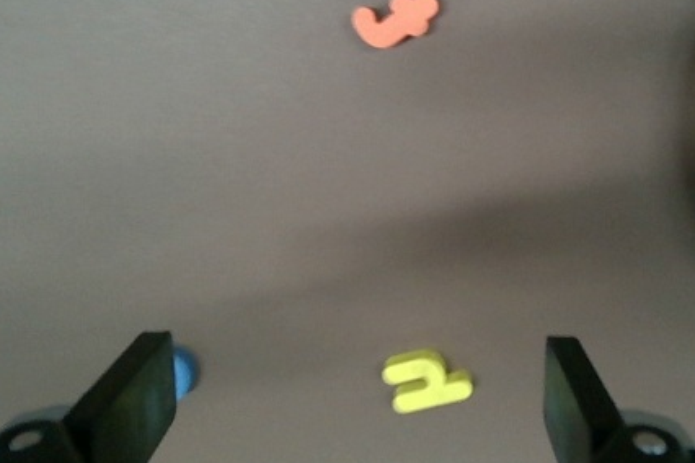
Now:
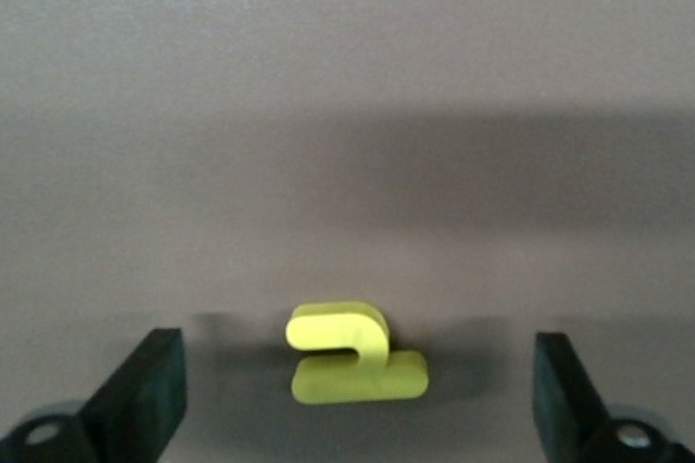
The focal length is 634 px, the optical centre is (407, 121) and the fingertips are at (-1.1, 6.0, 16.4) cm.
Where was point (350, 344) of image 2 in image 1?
[422, 375]
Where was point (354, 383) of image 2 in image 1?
[428, 397]
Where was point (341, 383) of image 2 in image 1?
[421, 398]
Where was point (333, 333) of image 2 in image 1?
[411, 371]
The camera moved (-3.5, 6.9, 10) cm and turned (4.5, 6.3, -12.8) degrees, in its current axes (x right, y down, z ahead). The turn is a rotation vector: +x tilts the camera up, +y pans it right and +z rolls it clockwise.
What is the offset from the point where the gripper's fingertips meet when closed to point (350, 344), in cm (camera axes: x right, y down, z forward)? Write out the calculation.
Match in image 1: (422, 375)
Lens distortion: small
Without the rotation = (422, 375) rotated by (-4.5, -6.3, 12.8) degrees = (287, 426)
Parallax in y = 426 - 344 = 82 px
Pixels from centre = 426 - 121 = 305 px
Depth = (focal length * move down - pixels from centre * move ahead) / parallax = (634 * 6.9 - 305 * 10) / 82 = (4374.6 - 3050) / 82 = 1324.6 / 82 = 16.2 cm
Right of the camera = (x - centre x) * depth / focal length = (350 - 407) * 16.2 / 634 = -1.5 cm
Down from the camera = (y - centre y) * depth / focal length = (344 - 121) * 16.2 / 634 = 5.7 cm
From the fingertips = (right, down, depth) - fingertips = (-1.5, 5.7, 16.2) - (-1.1, 6.0, 16.4) = (-0.4, -0.3, -0.2) cm
Between the fingers? yes
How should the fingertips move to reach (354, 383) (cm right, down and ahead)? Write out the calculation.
Match in image 1: (428, 397)
Lens distortion: small
Without the rotation = (428, 397) rotated by (-4.5, -6.3, 12.8) degrees = (288, 450)
Parallax in y = 450 - 383 = 67 px
Pixels from centre = 450 - 121 = 329 px
Depth = (focal length * move down - pixels from centre * move ahead) / parallax = (634 * 6.9 - 329 * 10) / 67 = (4374.6 - 3290) / 67 = 1084.6 / 67 = 16.2 cm
Right of the camera = (x - centre x) * depth / focal length = (354 - 407) * 16.2 / 634 = -1.4 cm
Down from the camera = (y - centre y) * depth / focal length = (383 - 121) * 16.2 / 634 = 6.7 cm
From the fingertips = (right, down, depth) - fingertips = (-1.4, 6.7, 16.2) - (-1.1, 6.0, 16.4) = (-0.3, 0.7, -0.2) cm
Between the fingers? yes
